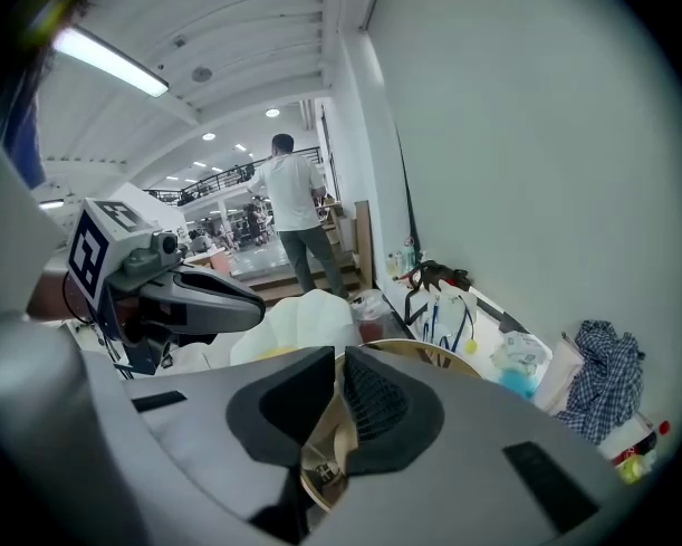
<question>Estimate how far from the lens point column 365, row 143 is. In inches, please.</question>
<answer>43.0 in</answer>
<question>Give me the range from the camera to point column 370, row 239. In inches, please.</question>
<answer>65.1 in</answer>
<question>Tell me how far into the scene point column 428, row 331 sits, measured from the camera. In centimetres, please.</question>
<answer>82.3 cm</answer>
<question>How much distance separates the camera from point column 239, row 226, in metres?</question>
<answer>4.622 m</answer>
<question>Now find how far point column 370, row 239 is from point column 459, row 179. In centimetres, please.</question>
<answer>107.0 cm</answer>
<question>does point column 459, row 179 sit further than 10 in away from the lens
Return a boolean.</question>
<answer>true</answer>
